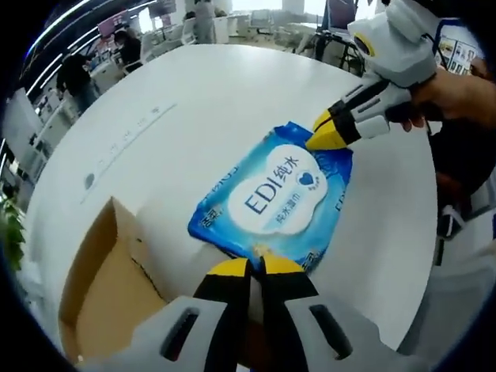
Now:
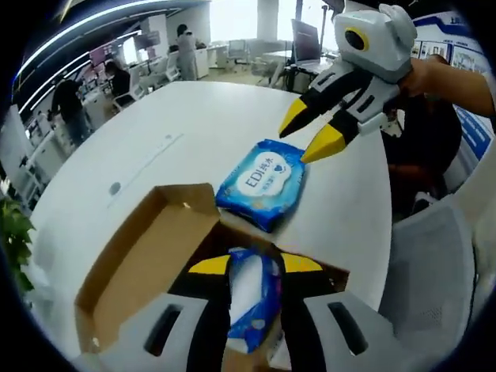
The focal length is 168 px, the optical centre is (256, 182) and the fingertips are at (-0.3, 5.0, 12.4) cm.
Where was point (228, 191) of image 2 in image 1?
[212, 214]
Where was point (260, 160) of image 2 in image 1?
[276, 159]
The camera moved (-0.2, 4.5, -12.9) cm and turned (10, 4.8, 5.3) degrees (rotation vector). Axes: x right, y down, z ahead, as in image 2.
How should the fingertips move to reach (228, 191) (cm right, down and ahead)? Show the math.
Same point in image 1: (212, 214)
Lens distortion: small
With the camera's turn undone = (212, 214) rotated by (-10, -4.8, -5.3) degrees = (199, 252)
Disparity in y = 252 - 191 = 61 px
Pixels from centre = 252 - 182 = 70 px
Depth = (focal length * move down - pixels from centre * move ahead) / disparity = (168 * 4.5 - 70 * (-12.9)) / 61 = (756 - (-903)) / 61 = 1659 / 61 = 27.2 cm
Right of the camera = (x - centre x) * depth / focal length = (228 - 256) * 27.2 / 168 = -4.5 cm
Down from the camera = (y - centre y) * depth / focal length = (191 - 182) * 27.2 / 168 = 1.5 cm
From the fingertips = (right, down, depth) - fingertips = (-4.5, 1.5, 27.2) - (-0.3, 5.0, 12.4) = (-4.2, -3.5, 14.8) cm
If I closed now, would that point be between the fingertips? no
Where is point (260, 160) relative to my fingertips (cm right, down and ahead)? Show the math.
Same point in image 1: (276, 159)
Lens distortion: small
With the camera's turn undone = (276, 159) rotated by (-10, -4.8, -5.3) degrees = (261, 187)
Disparity in y = 187 - 160 = 27 px
Pixels from centre = 187 - 182 = 5 px
Depth = (focal length * move down - pixels from centre * move ahead) / disparity = (168 * 4.5 - 5 * (-12.9)) / 27 = (756 - (-64.5)) / 27 = 820.5 / 27 = 30.4 cm
Right of the camera = (x - centre x) * depth / focal length = (260 - 256) * 30.4 / 168 = 0.7 cm
Down from the camera = (y - centre y) * depth / focal length = (160 - 182) * 30.4 / 168 = -4.0 cm
From the fingertips = (right, down, depth) - fingertips = (0.7, -4.0, 30.4) - (-0.3, 5.0, 12.4) = (1.0, -9.0, 18.0) cm
If I closed now, would that point be between the fingertips? no
